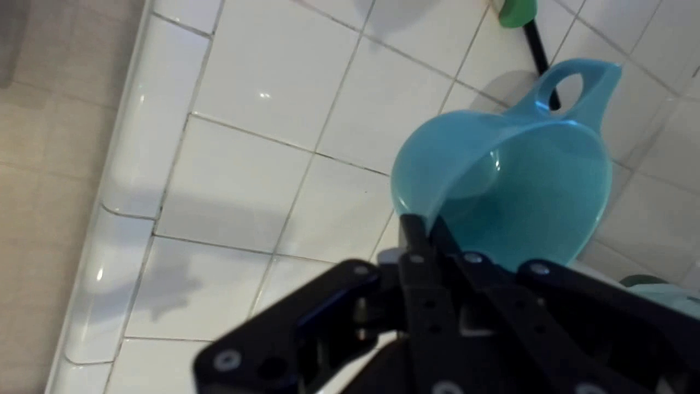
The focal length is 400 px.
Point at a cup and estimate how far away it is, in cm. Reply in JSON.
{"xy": [524, 197], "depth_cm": 22.0}
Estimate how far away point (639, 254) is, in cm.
56.2
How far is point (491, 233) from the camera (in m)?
0.226
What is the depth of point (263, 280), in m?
0.419
